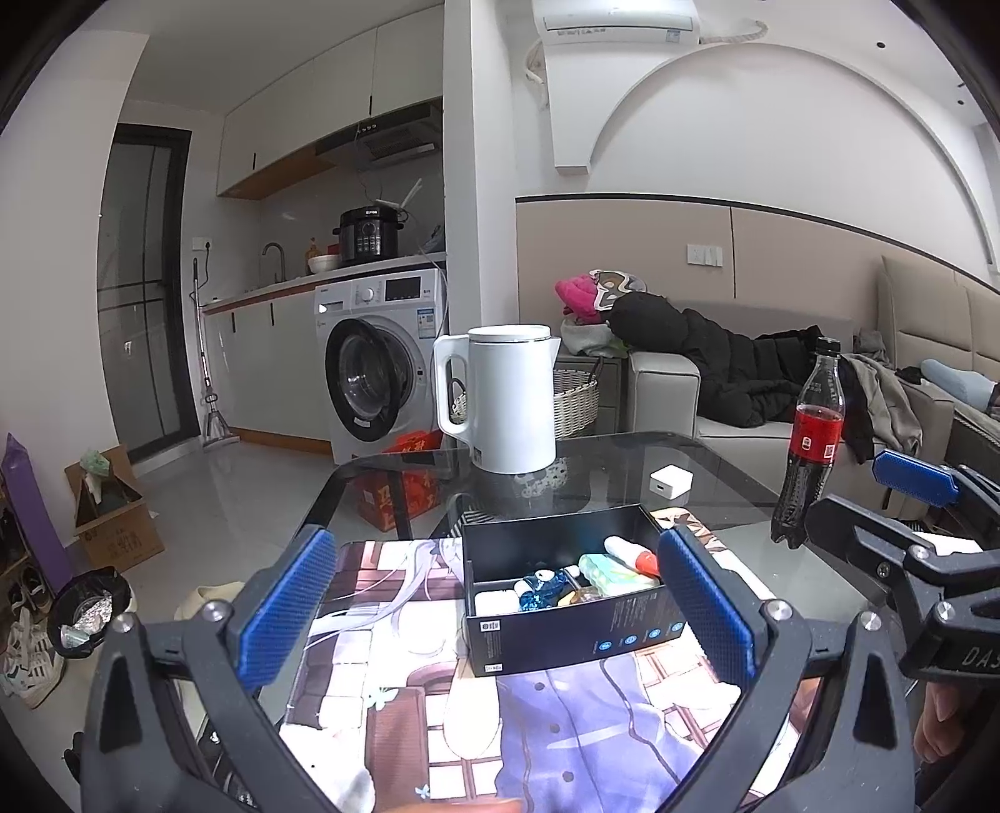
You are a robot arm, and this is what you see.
Input: teleop here, will the white kettle at column 508, row 430 fit between the pads at 100 mm open? Reply YES or NO.
Output: NO
Input: Please tell me the depth of the black box at column 501, row 554 as seen from the camera.
Output: 353 mm
Input: Between the white kettle at column 508, row 430 and the cola bottle at column 817, row 427, how far is it?
Output: 435 mm
